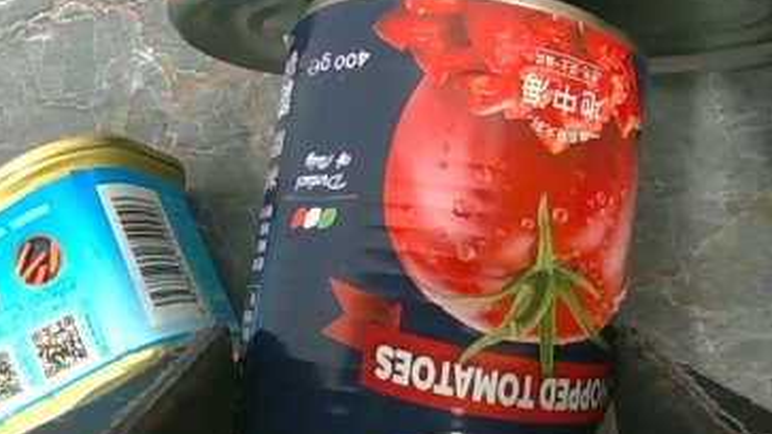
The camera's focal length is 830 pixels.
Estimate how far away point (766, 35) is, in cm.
17.3
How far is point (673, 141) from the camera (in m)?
0.20
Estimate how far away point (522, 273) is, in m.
0.13
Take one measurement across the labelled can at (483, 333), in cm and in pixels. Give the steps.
True span ≈ 6.3 cm
Edge pixels: (247, 308), (611, 347)
Span in the image = √((611 − 247)² + (347 − 308)²) = 366 px
